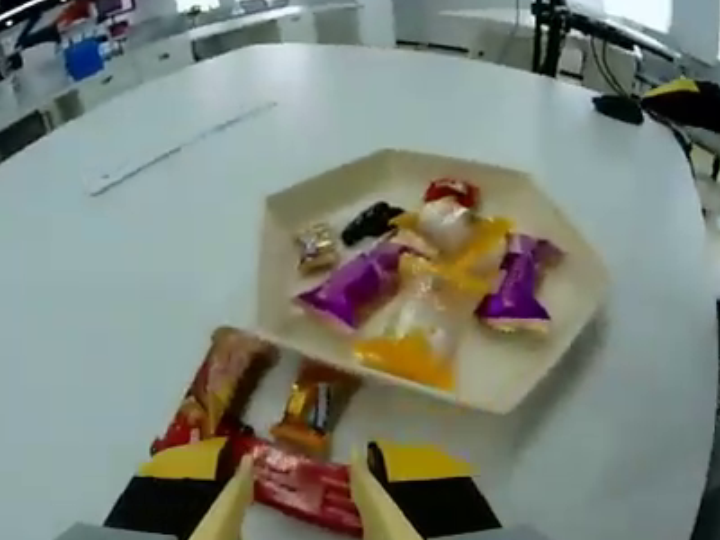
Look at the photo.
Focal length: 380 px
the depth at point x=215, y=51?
I'd estimate 287.8 centimetres.
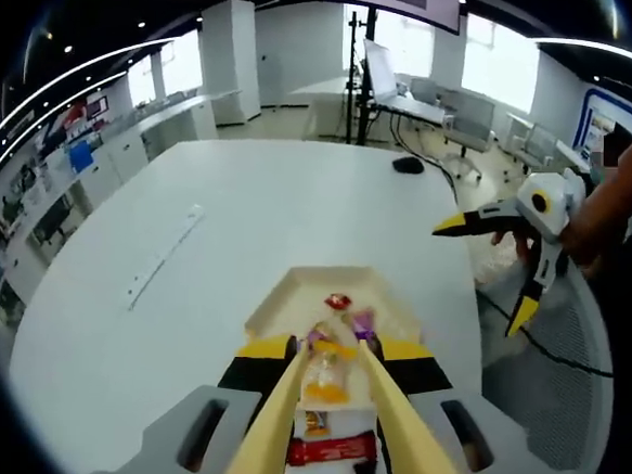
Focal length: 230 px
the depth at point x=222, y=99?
I'd estimate 333.8 centimetres.
